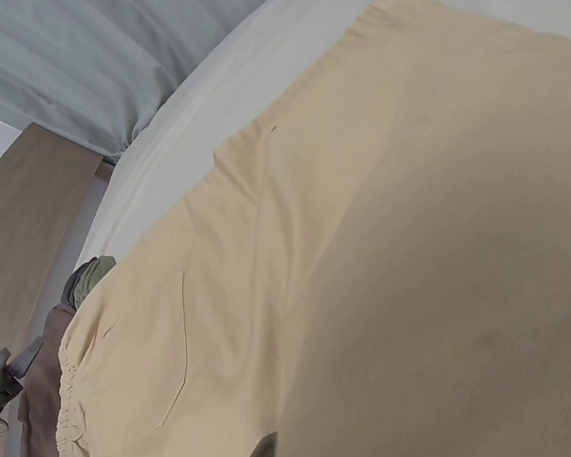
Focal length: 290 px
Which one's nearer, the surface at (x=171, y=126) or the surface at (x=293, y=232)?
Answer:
surface at (x=293, y=232)
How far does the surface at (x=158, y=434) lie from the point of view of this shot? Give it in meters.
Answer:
0.154
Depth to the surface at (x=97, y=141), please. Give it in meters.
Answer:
1.210
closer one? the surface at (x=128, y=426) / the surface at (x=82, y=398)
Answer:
surface at (x=128, y=426)
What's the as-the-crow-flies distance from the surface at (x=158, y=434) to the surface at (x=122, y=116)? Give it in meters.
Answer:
1.346
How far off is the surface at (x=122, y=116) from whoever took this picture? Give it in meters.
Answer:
1.160
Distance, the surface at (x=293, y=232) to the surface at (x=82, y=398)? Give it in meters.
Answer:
0.249
